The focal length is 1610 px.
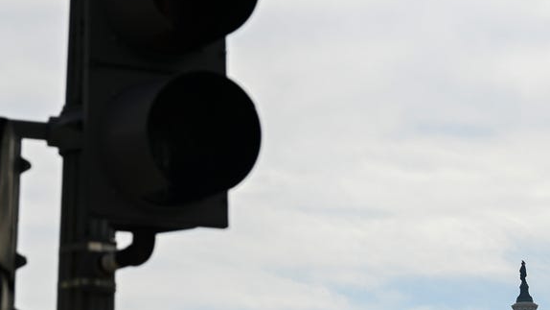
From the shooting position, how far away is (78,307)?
3.87 meters

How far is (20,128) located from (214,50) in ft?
1.66

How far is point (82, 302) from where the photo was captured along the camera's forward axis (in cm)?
387

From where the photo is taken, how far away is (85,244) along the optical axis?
386 cm

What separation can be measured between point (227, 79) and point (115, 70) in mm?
268

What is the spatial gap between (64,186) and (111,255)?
20 centimetres

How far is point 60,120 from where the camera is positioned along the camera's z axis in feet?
12.8

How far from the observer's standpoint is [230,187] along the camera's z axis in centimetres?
385

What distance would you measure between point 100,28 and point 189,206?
0.48m

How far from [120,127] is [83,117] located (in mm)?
161

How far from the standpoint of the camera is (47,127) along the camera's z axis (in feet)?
12.7

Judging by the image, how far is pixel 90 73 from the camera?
3824 mm

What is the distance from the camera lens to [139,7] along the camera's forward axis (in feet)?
12.3

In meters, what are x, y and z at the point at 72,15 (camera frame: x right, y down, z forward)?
(-0.51, -0.35, 4.03)

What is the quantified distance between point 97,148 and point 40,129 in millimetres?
186

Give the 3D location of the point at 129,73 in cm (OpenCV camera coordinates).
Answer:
(-35, -20, 386)

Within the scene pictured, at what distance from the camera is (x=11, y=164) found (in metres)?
3.77

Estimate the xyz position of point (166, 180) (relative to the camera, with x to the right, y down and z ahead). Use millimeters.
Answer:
(-249, 59, 3703)
